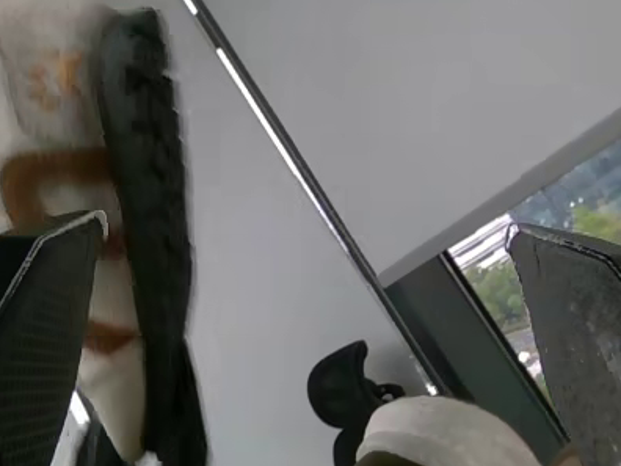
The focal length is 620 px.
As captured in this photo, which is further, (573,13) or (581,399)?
(573,13)

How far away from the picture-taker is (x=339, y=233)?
117.7 centimetres

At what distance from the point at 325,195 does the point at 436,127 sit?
0.259m

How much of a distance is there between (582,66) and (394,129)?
30.5cm

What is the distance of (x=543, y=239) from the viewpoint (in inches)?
3.84

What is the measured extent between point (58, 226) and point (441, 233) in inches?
38.79

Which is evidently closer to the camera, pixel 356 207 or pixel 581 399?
pixel 581 399

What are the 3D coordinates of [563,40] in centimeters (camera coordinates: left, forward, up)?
(-35.3, 85.9, 27.1)

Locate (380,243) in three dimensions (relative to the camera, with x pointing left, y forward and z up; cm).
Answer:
(-12.4, 112.9, -1.8)

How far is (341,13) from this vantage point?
1029mm

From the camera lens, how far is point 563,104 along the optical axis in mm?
889

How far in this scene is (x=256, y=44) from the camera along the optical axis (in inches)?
44.96

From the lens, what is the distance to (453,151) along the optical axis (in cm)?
99.9

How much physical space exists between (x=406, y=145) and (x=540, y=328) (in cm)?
96.0

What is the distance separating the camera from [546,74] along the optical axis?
887 mm

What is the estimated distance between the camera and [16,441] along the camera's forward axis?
0.070 metres

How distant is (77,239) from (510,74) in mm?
918

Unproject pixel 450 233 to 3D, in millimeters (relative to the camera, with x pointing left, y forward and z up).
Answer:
(-231, 1033, 2)

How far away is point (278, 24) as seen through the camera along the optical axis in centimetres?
110.4

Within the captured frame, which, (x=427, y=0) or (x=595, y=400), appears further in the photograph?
(x=427, y=0)

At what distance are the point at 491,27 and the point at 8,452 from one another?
0.950 m
